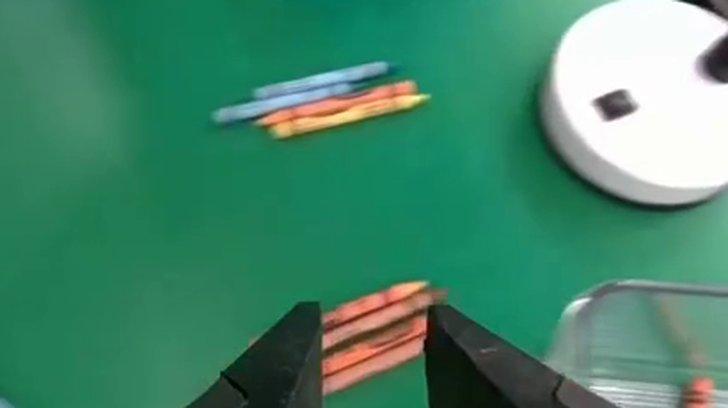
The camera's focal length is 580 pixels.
Along the camera's viewing axis, the surface at (540, 366) is 8 centimeters out.
The estimated depth of the surface at (427, 185) from the camera is 33 centimeters.
Measured in 3D, the distance from the surface at (682, 2) to the surface at (652, 62) is 5 centimeters.
The surface at (528, 75) sits 37 centimeters from the camera.
Of the pair the surface at (682, 2) and the surface at (150, 311), the one farther out is the surface at (682, 2).
From the viewpoint of this photo, the surface at (96, 238) is 31 centimeters away.
The depth of the surface at (652, 62) is 34 centimeters.
distance from the surface at (427, 185) to the surface at (540, 366) is roughly 26 centimeters
